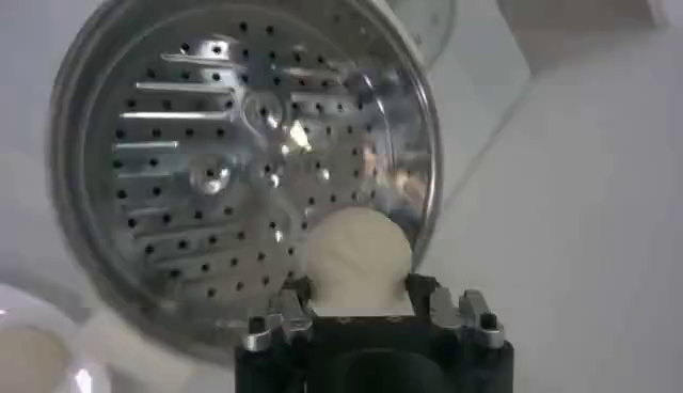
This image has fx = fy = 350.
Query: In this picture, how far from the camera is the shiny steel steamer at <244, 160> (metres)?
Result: 0.310 m
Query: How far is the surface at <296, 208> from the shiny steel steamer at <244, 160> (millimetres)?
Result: 66 mm
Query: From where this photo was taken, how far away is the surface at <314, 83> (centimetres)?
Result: 34.0 cm
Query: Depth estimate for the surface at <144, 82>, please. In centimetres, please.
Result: 26.5 cm
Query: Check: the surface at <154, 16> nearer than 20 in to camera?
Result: yes
